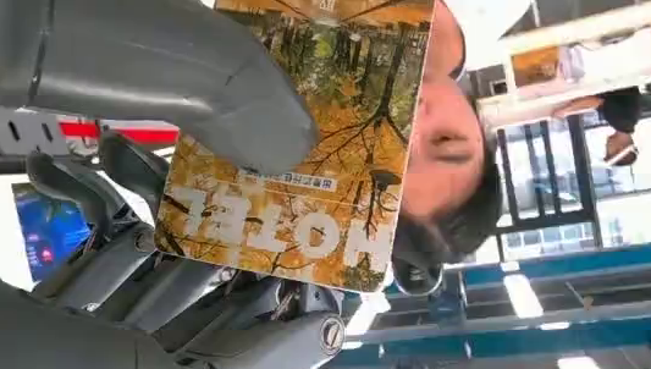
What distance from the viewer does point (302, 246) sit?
12.1cm

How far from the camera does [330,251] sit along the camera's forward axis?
0.121 m

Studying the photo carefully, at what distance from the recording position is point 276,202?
123 millimetres

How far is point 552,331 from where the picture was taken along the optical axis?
3.565 m

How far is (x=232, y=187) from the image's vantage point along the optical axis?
0.408ft

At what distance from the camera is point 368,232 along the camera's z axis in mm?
121

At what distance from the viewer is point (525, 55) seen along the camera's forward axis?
262.8 centimetres

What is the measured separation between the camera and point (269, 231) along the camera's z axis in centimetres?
12.2

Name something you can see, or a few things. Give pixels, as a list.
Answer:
- card [354,115]
